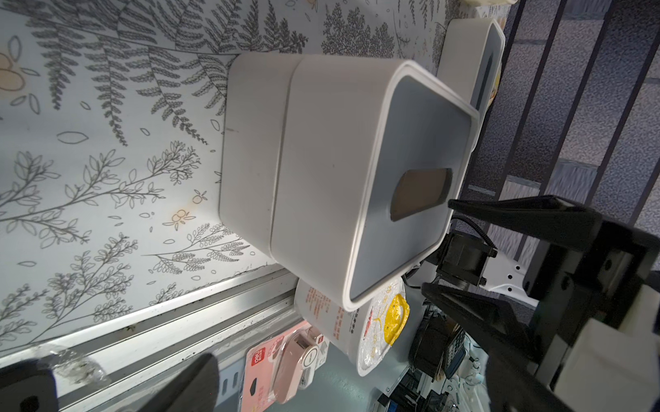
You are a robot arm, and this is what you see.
Query: dist the point at column 172, row 343 to the point at column 222, row 286, in centimetres? Format: JSON
Result: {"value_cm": 4.9}
Query: Depth to the point at column 280, row 31, please. In centimetres, please. Format: JSON
Result: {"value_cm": 20.1}
Query: distance camera the point at column 222, row 286
In centimetres, please. Format: JSON
Result: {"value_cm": 23.2}
Query: What depth would a depth sensor at the camera report for the point at column 522, row 34, in centimetres? Format: JSON
Result: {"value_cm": 65.2}
Query: Find the distance between the point at column 486, row 192 and the camera. In centimetres, please. Format: JSON
Result: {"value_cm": 72.8}
Query: Which lies at a shorter distance from the camera: the point at column 322, row 209 or the point at column 172, row 343? Format: JSON
Result: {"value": "point at column 322, row 209"}
Query: How far does the point at column 337, row 217 lie from the point of view of this shot, in centimetres? Format: JSON
Result: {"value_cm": 13.3}
Query: The point at column 322, row 209 is how far from the point at column 337, row 217, in centimetres? Format: JSON
Result: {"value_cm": 1.1}
